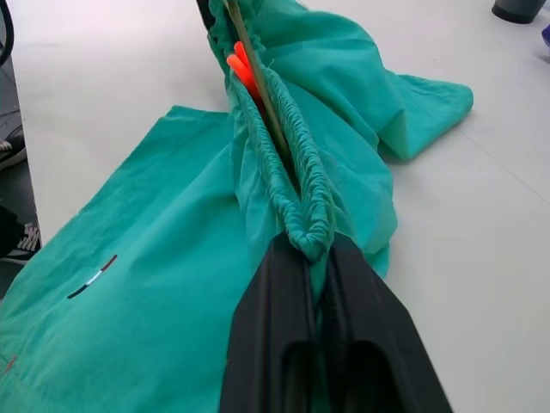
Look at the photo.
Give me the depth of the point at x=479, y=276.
23.1cm
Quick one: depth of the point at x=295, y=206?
8.4cm
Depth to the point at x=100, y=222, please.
21.8cm
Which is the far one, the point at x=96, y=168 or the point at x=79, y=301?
The point at x=96, y=168
